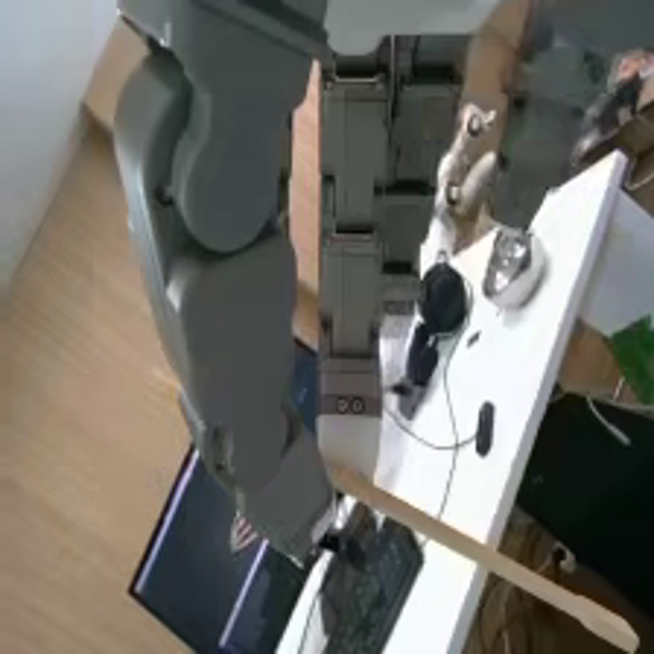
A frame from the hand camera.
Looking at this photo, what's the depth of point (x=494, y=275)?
The camera is 67.7 centimetres from point (x=494, y=275).

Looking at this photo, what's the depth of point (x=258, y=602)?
The camera is 82.0 centimetres from point (x=258, y=602).

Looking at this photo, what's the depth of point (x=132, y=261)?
The camera is 239.4 centimetres from point (x=132, y=261).

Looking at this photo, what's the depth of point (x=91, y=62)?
The camera is 213.2 centimetres from point (x=91, y=62).

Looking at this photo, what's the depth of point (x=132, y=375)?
The camera is 235.7 centimetres from point (x=132, y=375).

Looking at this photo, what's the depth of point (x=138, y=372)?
The camera is 236.3 centimetres from point (x=138, y=372).

